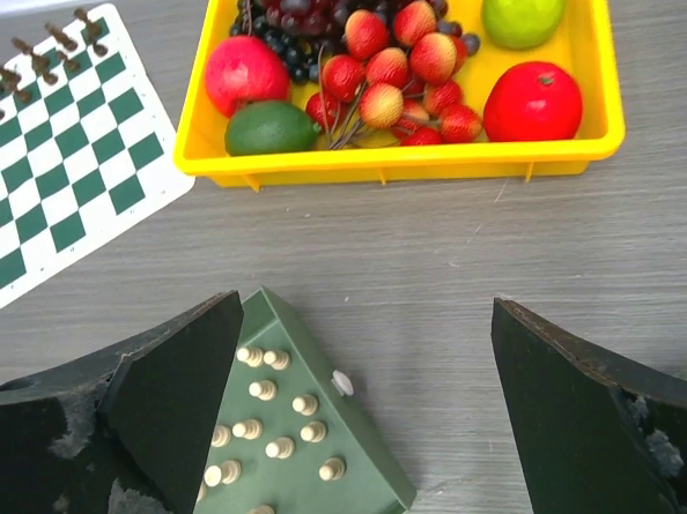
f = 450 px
**What's the left-right separation from the fingertips to the green tray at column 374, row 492? Tell me briefly.**
I'd say 0.4cm right.

**what depth is the green tray at
Tell me briefly.**
Estimated at 33.3cm.

